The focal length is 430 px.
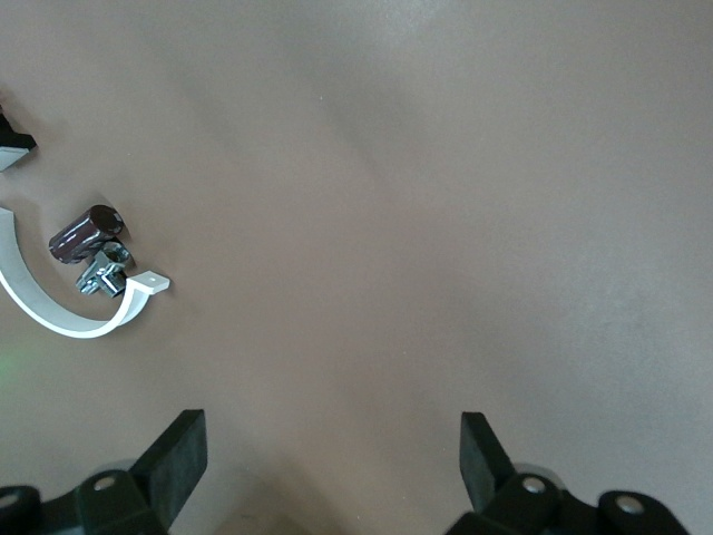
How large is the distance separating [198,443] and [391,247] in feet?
0.693

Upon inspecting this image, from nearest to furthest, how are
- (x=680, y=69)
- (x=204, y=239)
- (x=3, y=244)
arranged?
(x=680, y=69) < (x=204, y=239) < (x=3, y=244)

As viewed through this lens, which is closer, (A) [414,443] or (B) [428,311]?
(B) [428,311]

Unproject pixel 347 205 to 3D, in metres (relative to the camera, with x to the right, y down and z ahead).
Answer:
(-0.010, -0.050, 0.325)

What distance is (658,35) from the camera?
24.8 centimetres

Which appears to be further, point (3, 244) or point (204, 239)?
point (3, 244)

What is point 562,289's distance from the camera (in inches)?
12.08

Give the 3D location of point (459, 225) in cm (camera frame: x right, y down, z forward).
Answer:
(7.1, -3.3, 31.0)

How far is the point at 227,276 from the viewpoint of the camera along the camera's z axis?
371 millimetres

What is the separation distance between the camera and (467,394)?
35.1 cm

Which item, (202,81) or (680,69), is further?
(202,81)

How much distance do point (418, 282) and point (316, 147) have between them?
126 mm

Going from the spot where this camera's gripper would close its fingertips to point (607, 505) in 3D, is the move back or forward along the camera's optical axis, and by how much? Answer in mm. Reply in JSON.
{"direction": "back", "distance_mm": 68}

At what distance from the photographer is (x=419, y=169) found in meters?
0.305

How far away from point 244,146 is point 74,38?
161 millimetres

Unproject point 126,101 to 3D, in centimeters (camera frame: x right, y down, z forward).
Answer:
(-18.7, -13.6, 34.2)

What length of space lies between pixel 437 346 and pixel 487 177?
0.135m

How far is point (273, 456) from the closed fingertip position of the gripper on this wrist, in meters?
0.295

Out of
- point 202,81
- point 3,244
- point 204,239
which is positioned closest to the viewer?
point 202,81

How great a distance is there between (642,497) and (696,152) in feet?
0.823

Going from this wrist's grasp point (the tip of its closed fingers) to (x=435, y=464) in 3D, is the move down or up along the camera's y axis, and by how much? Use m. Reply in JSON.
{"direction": "down", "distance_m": 0.108}

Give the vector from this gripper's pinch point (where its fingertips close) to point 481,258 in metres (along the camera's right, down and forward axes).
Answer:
(0.099, -0.073, 0.149)

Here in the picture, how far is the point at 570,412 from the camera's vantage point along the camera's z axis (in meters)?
0.335

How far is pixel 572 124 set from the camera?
0.895 ft

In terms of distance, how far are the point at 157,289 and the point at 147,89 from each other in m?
0.162

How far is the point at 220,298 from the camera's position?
1.244 feet

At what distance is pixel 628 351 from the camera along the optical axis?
0.309 metres
